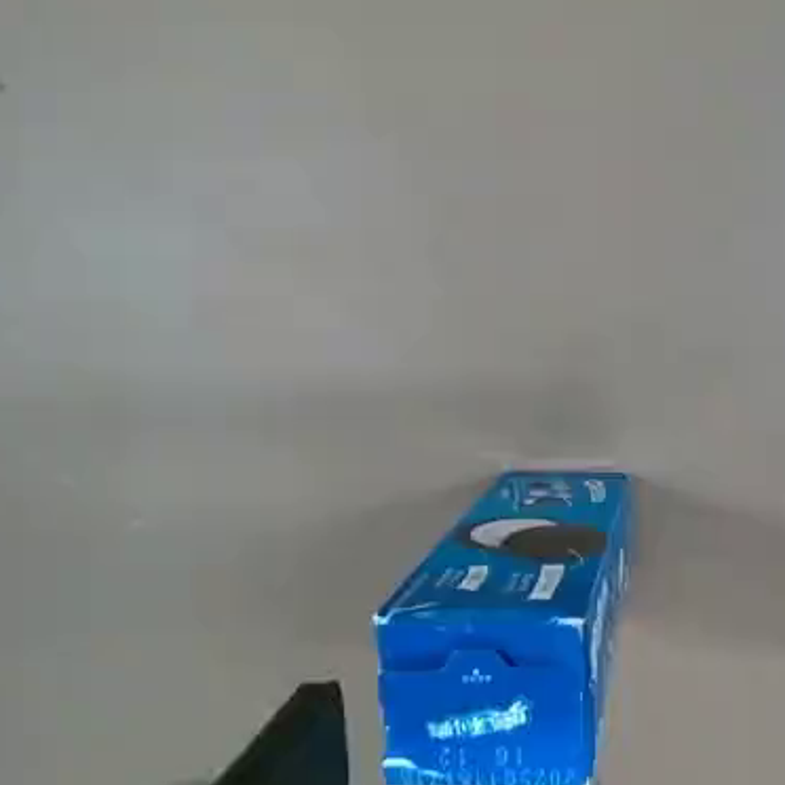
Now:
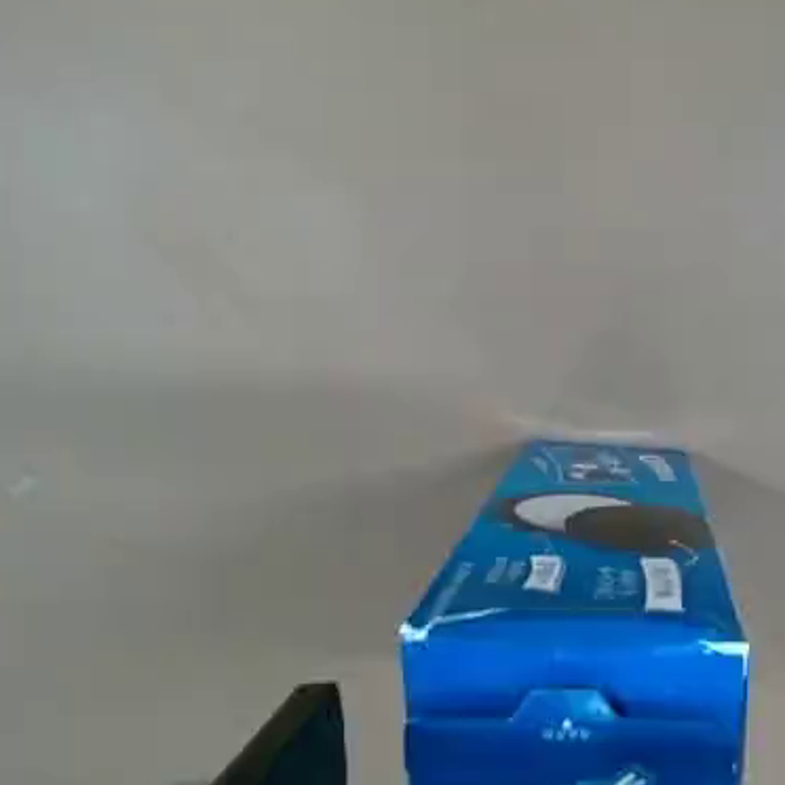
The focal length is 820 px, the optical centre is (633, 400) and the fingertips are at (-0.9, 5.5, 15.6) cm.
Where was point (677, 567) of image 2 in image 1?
[563, 570]
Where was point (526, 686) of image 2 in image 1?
[451, 649]
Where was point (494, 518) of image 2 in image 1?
[456, 538]
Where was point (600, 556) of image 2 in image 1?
[516, 564]
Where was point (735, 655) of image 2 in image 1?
[574, 626]
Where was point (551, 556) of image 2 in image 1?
[483, 565]
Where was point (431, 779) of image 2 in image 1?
[396, 708]
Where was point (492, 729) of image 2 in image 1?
[431, 675]
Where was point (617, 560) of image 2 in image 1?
[526, 566]
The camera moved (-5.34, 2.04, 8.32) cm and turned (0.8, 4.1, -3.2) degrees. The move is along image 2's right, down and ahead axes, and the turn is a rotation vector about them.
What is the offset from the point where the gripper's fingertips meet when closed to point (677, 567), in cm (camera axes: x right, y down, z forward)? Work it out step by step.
Match in image 1: (563, 570)
Lens distortion: small
Without the rotation = (563, 570) rotated by (-0.8, -4.1, 3.2) degrees = (493, 578)
Shift in x = 493 - 677 = -184 px
Pixels from centre = 493 - 633 = -140 px
Depth = (focal length * move right - pixels from centre * move ahead) / shift = (820 * (-5.34) - (-140) * 8.32) / (-184) = (-4378.8 - (-1164.8)) / (-184) = -3214 / (-184) = 17.5 cm
Right of the camera = (x - centre x) * depth / focal length = (677 - 633) * 17.5 / 820 = 0.9 cm
Down from the camera = (y - centre y) * depth / focal length = (567 - 400) * 17.5 / 820 = 3.6 cm
Offset = (right, down, depth) - fingertips = (0.9, 3.6, 17.5) - (-0.9, 5.5, 15.6) = (1.8, -1.9, 1.9) cm
Between the fingers? no
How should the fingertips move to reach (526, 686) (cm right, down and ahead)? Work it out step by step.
Match in image 1: (451, 649)
Lens distortion: small
Without the rotation = (451, 649) rotated by (-0.8, -4.1, 3.2) degrees = (373, 654)
Shift in x = 373 - 526 = -153 px
Pixels from centre = 373 - 633 = -260 px
Depth = (focal length * move right - pixels from centre * move ahead) / shift = (820 * (-5.34) - (-260) * 8.32) / (-153) = (-4378.8 - (-2163.2)) / (-153) = -2215.6 / (-153) = 14.5 cm
Right of the camera = (x - centre x) * depth / focal length = (526 - 633) * 14.5 / 820 = -1.9 cm
Down from the camera = (y - centre y) * depth / focal length = (686 - 400) * 14.5 / 820 = 5.1 cm
Offset = (right, down, depth) - fingertips = (-1.9, 5.1, 14.5) - (-0.9, 5.5, 15.6) = (-1.0, -0.4, -1.1) cm
Between the fingers? yes
